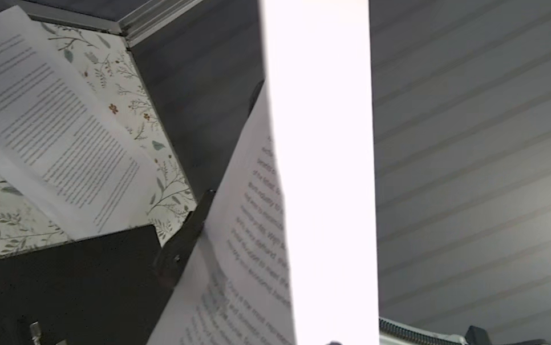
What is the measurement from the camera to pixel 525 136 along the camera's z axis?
611mm

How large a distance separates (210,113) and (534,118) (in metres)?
0.602

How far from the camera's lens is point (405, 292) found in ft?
2.409

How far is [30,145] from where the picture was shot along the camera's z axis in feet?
1.696

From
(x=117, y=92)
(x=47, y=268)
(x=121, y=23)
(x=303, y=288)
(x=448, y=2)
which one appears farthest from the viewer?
(x=121, y=23)

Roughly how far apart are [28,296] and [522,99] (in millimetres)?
735

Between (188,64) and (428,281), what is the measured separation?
2.025 ft

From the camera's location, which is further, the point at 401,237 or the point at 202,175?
the point at 202,175

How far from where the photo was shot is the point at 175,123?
0.827m

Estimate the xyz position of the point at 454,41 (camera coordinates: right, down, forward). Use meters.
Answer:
(0.311, -0.211, 0.619)

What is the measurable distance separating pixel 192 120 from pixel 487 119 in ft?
1.862

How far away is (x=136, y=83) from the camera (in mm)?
748

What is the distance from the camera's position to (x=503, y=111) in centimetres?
61.4

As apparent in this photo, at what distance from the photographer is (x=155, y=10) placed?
30.45 inches

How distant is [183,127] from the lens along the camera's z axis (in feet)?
2.694

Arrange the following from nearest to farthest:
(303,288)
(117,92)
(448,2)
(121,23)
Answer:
(303,288), (448,2), (117,92), (121,23)

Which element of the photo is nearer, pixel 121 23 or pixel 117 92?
pixel 117 92

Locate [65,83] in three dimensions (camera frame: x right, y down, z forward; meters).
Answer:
(-0.304, -0.125, 0.600)

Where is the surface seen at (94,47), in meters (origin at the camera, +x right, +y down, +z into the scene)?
(-0.302, -0.201, 0.683)

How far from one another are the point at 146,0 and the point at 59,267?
0.493 metres

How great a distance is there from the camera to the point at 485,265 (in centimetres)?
67.5

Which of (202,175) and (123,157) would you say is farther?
(202,175)

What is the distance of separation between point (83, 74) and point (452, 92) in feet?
1.998
